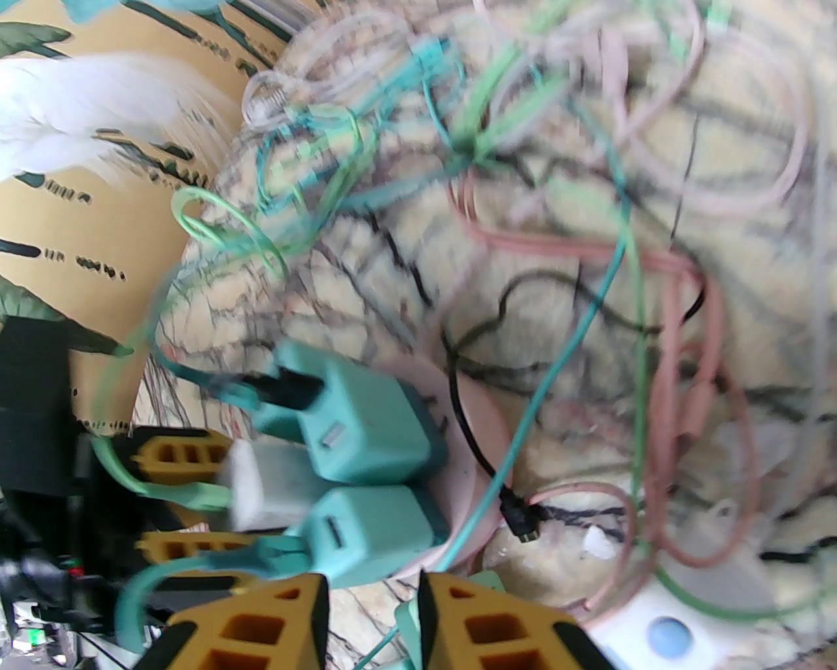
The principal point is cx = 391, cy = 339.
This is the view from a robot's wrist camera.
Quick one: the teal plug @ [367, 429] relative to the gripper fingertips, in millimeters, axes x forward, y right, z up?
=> (47, -5, 21)
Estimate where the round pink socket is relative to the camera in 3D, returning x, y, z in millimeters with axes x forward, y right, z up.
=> (153, 30, -54)
